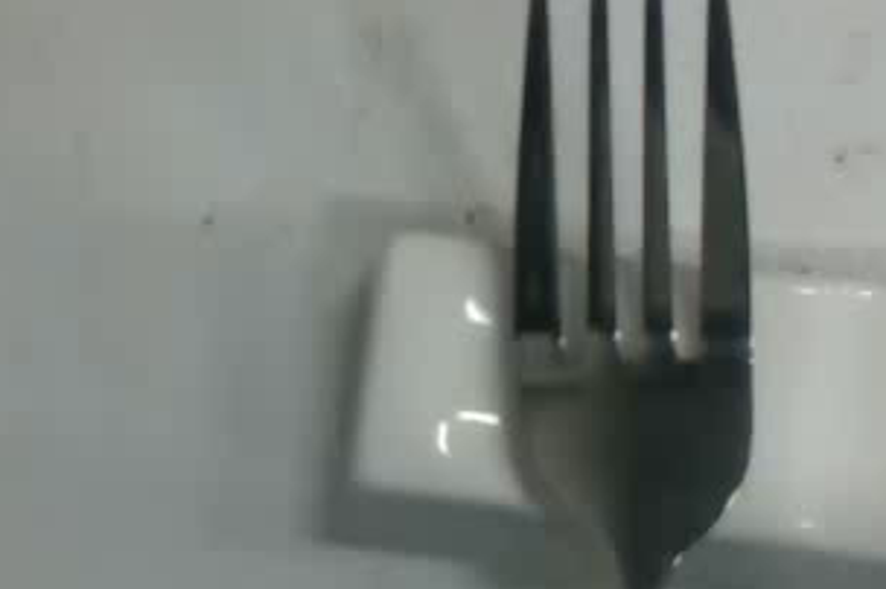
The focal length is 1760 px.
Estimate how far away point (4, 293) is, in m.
0.236
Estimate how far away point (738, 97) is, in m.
0.222
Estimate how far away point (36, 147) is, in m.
0.237
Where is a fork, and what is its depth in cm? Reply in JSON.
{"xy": [630, 430], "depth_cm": 21.1}
